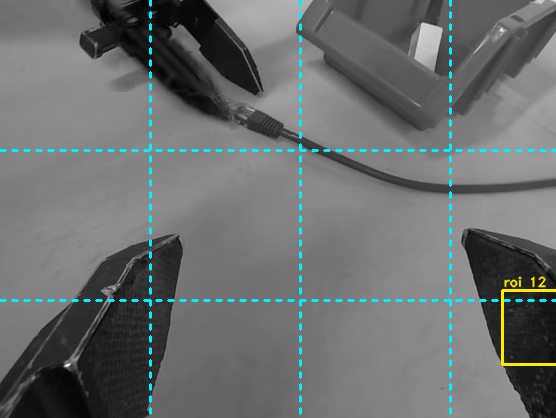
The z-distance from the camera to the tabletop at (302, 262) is 18.3 cm.
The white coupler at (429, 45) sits 26.9 cm from the camera.
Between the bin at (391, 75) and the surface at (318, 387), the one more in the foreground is the surface at (318, 387).
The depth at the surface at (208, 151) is 21.7 cm.
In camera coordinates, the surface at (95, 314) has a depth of 6.3 cm.
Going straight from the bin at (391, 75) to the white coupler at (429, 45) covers 5.7 cm.
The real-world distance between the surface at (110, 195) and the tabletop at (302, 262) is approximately 9.9 cm.
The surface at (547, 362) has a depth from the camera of 6.9 cm.
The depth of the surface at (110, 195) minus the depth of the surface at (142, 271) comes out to 11.2 cm.
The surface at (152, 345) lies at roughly 8.2 cm from the camera.
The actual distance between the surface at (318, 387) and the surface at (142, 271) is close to 10.1 cm.
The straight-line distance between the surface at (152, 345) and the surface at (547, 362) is 7.6 cm.
